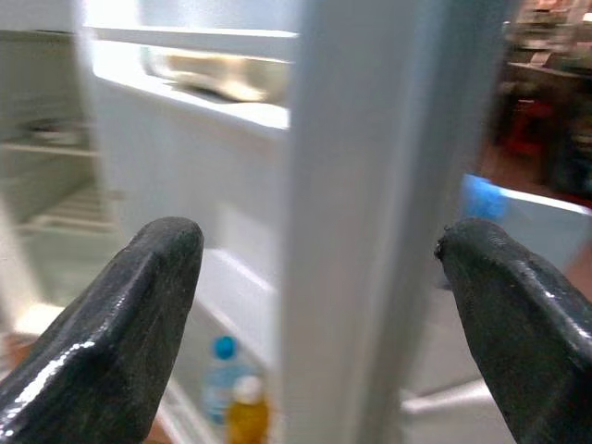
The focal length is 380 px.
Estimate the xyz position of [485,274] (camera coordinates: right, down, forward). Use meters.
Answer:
(0.041, 0.012, 0.079)

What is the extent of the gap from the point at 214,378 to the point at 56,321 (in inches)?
20.48

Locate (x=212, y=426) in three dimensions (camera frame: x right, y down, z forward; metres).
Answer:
(-0.124, 0.312, 0.552)

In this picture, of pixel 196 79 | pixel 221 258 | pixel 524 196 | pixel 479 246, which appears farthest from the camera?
pixel 524 196

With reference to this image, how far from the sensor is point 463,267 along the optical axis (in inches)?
3.45

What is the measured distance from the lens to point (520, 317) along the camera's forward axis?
0.225ft

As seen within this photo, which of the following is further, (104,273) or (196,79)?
(196,79)

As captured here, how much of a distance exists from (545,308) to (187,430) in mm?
657

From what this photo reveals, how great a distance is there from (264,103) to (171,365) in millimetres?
239

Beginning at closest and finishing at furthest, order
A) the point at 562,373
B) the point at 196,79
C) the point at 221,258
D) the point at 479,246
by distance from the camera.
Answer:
the point at 562,373, the point at 479,246, the point at 196,79, the point at 221,258

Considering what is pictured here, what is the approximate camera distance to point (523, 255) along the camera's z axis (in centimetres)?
7.5

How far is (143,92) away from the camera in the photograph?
38.6 cm

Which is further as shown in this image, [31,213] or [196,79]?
[31,213]

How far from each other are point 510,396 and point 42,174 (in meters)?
1.04

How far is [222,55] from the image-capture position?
0.984ft

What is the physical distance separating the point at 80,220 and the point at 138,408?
3.073 ft

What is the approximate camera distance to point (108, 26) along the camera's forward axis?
411 millimetres

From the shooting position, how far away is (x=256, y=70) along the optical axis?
28.0cm

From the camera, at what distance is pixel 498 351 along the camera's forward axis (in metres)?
0.07

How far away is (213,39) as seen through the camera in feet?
0.88

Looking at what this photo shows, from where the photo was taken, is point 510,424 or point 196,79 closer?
point 510,424

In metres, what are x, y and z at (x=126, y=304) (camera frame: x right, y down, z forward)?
(-0.028, 0.014, 0.062)
